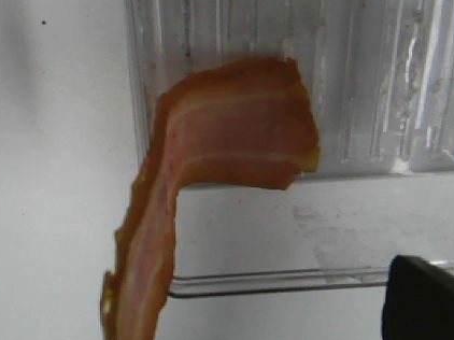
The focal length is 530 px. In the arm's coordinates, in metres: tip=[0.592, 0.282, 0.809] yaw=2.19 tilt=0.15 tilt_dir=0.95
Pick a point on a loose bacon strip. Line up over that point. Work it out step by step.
Loose bacon strip: at (207, 133)
Where the gripper would land: (168, 263)
Error right in the image ≈ 0.016 m
Error up in the image ≈ 0.007 m
Image right, in the arm's axes = (cos(yaw), sin(yaw)) = (cos(2.19), sin(2.19)) = (-0.580, 0.814)
Image up, in the arm's axes = (-sin(yaw), cos(yaw)) = (-0.814, -0.580)
Move = error right * image right + error up * image up = 0.016 * (-0.580, 0.814) + 0.007 * (-0.814, -0.580) = (-0.015, 0.009) m
Target = tip + move = (0.592, 0.282) + (-0.015, 0.009) = (0.577, 0.291) m
Length of the move = sqrt((-0.015)^2 + 0.009^2) = 0.017 m
Lined up before the move (within 0.02 m)? 0.017 < 0.02, so yes
